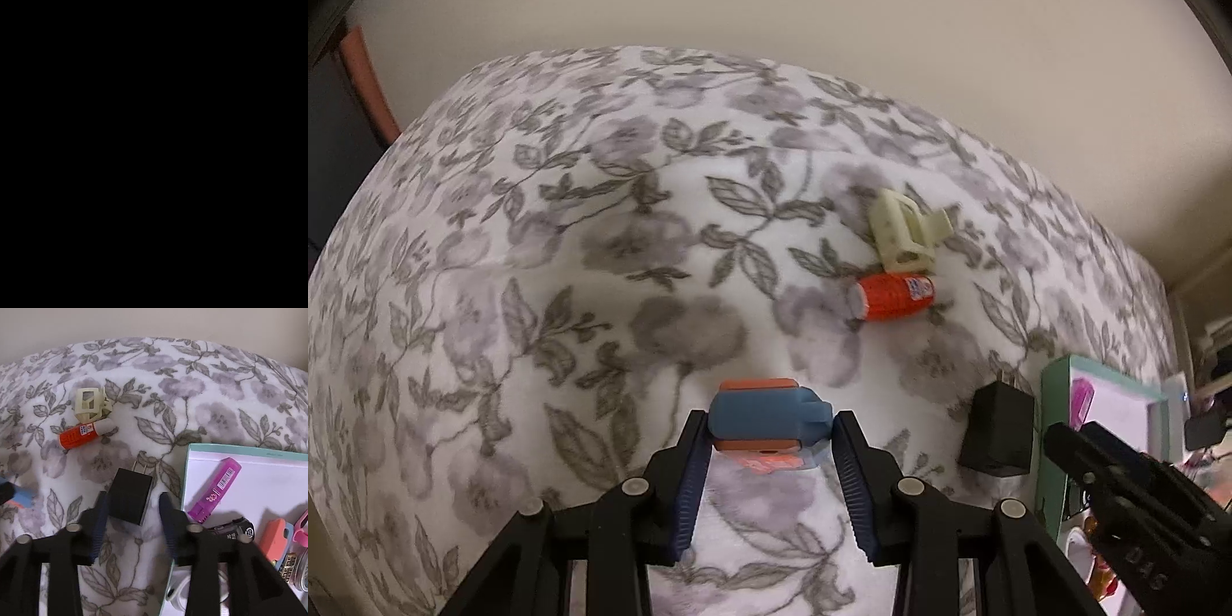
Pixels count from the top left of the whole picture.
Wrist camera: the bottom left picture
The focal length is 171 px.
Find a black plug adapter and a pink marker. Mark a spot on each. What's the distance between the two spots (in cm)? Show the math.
Black plug adapter: pixel (130, 500), depth ≈ 15.4 cm
Pink marker: pixel (215, 486), depth ≈ 16.0 cm
Difference across the image ≈ 8.8 cm
Depth difference = 16.0 - 15.4 = 0.6 cm
Distance = √(difference across the image² + depth difference²) = √(8.8² + 0.6²) = 8.8 cm
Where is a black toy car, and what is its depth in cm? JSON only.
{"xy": [237, 529], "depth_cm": 12.4}
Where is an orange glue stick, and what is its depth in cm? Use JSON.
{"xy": [85, 433], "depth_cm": 21.1}
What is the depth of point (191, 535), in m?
0.071
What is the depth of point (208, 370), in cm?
24.0
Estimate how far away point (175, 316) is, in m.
0.264
